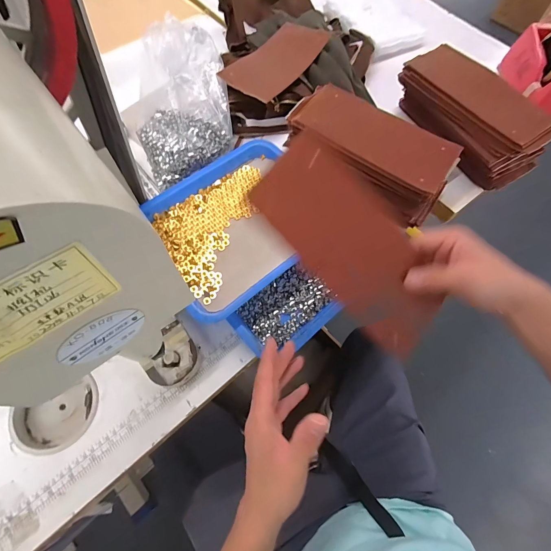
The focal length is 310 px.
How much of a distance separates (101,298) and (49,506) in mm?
363

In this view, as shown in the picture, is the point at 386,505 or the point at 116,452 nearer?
the point at 116,452

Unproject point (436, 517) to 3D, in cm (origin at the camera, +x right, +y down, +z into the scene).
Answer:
(23.5, 35.5, 45.7)

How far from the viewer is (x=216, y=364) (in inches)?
17.39

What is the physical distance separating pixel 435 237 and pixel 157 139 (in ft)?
1.51

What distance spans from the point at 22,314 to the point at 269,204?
22.0 cm

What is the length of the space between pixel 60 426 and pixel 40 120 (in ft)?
1.32

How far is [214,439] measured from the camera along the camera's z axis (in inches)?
21.86

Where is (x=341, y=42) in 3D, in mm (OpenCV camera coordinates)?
(138, -491, 641)

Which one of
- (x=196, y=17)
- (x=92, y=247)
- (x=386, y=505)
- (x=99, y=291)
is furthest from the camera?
(x=196, y=17)

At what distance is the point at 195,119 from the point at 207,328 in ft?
1.20

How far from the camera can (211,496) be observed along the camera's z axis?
1.693 ft

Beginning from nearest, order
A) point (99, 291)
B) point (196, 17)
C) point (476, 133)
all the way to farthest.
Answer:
point (99, 291), point (476, 133), point (196, 17)

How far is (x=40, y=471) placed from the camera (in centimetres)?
37.2

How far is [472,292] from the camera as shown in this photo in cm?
34.0

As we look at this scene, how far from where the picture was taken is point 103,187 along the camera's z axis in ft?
0.51

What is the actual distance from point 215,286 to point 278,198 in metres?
0.19

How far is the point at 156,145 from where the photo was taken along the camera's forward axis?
1.697ft

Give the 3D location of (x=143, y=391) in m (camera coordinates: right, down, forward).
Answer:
(-0.179, 0.157, 0.418)

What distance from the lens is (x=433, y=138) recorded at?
0.49 meters

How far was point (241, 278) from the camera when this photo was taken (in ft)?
1.50

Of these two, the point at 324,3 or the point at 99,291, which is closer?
the point at 99,291
